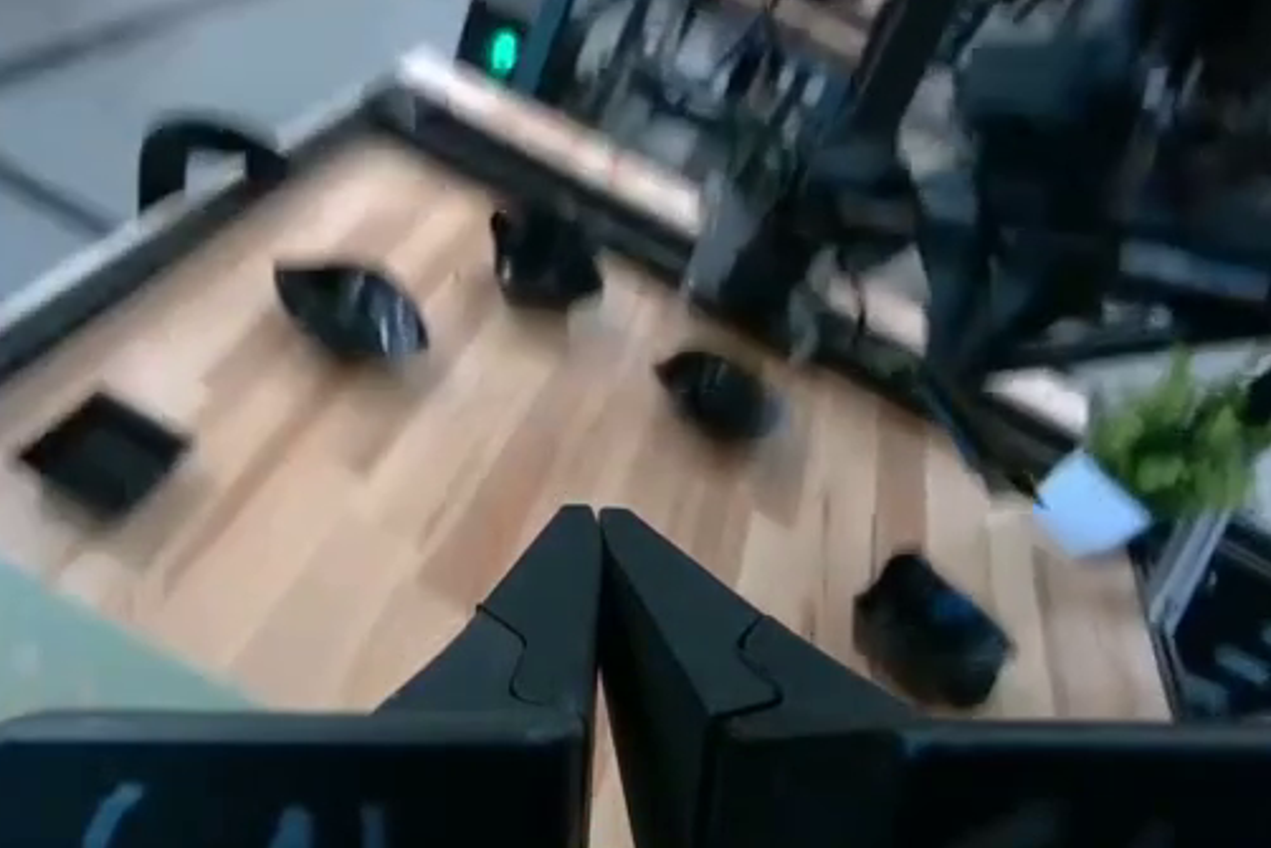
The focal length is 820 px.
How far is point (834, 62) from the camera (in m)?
1.479
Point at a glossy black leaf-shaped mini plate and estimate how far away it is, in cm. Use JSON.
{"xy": [725, 403], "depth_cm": 57.9}
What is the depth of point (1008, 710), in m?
0.505
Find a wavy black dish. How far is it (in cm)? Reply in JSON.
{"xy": [350, 305], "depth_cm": 53.1}
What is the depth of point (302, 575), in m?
0.411
